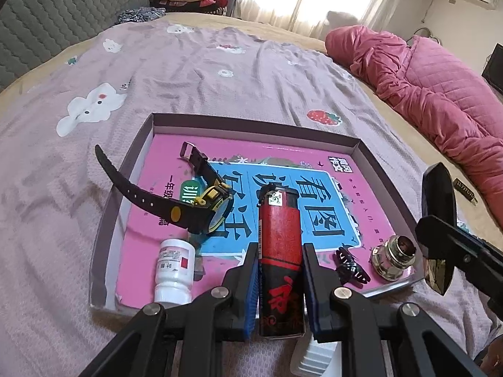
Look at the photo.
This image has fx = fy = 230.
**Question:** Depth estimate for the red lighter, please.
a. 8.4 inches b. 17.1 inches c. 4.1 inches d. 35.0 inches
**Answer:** c. 4.1 inches

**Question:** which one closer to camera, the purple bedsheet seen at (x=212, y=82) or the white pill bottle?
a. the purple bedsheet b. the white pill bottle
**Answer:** b. the white pill bottle

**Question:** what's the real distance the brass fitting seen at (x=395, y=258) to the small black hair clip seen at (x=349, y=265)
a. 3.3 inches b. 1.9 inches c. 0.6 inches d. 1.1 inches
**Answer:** b. 1.9 inches

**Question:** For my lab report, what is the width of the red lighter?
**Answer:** 0.8 inches.

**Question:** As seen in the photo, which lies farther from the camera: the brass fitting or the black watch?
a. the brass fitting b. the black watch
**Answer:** a. the brass fitting

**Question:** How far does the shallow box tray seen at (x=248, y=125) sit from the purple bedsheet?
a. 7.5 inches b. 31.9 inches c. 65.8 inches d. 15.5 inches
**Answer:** a. 7.5 inches

